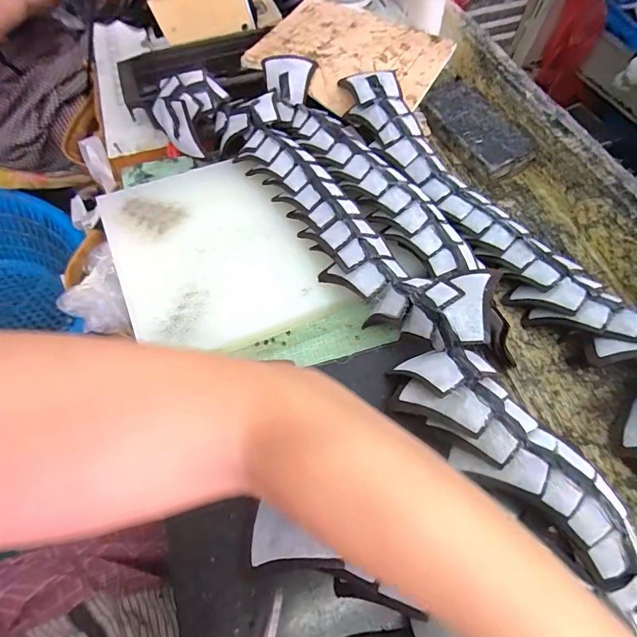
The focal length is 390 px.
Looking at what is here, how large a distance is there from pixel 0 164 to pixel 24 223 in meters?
0.263

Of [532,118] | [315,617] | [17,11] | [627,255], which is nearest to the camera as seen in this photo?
[315,617]

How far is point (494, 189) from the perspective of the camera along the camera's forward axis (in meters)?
0.536

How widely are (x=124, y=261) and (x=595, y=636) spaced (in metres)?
0.449

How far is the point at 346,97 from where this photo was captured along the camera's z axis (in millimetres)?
542

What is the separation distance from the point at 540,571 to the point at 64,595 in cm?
37.1

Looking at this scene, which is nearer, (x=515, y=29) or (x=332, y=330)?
(x=332, y=330)

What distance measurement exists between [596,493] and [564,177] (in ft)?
1.257

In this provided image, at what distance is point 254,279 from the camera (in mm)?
422

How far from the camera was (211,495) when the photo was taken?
180 millimetres

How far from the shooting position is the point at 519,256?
0.432 metres

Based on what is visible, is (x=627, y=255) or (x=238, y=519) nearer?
(x=238, y=519)

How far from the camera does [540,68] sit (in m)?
1.979

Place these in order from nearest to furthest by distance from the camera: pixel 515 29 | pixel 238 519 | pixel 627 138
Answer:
pixel 238 519 < pixel 627 138 < pixel 515 29

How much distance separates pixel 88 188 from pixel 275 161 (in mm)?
754

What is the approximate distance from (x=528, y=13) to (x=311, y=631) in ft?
7.769

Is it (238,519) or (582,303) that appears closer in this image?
(238,519)

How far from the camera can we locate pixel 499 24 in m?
1.772

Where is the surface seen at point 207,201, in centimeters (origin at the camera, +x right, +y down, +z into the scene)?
(-13.4, -14.1, 47.2)

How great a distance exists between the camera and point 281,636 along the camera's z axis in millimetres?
267

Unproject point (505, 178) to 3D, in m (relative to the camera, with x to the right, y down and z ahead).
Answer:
(0.257, -0.193, 0.539)

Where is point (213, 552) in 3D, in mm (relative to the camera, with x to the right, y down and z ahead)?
(-78, 173, 291)

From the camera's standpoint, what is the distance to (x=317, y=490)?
16.7 centimetres
